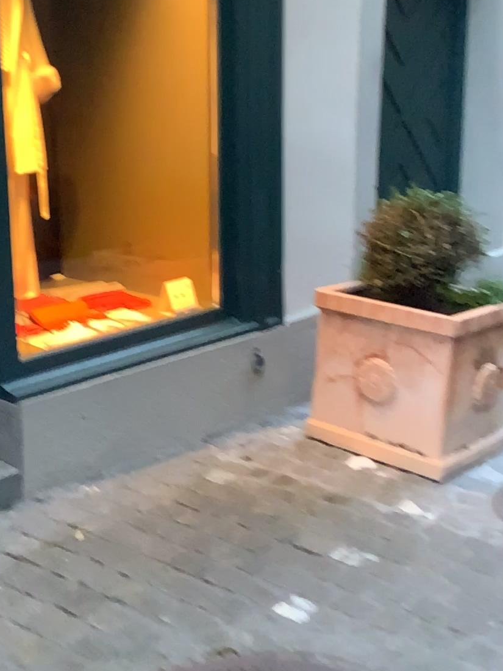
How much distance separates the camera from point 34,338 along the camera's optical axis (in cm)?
317

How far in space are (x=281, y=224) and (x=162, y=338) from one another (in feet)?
2.16

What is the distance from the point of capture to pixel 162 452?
3379 millimetres

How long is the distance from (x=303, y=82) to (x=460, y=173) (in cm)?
163

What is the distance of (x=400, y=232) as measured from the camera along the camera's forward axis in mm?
3371

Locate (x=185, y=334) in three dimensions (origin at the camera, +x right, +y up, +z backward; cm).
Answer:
(-23, 1, -344)

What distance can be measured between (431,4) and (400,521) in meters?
2.73

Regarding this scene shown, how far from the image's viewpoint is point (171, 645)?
2.29 m

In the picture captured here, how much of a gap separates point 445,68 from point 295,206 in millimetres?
1588

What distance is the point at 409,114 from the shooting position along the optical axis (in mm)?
4709

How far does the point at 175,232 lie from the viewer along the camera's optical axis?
4134mm

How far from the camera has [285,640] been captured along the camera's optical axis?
7.71 feet

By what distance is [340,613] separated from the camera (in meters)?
2.48

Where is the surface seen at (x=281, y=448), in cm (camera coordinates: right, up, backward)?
(11, -40, -355)

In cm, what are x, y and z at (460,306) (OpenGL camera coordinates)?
(70, 10, -334)

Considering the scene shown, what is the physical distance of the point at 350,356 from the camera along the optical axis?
350 centimetres
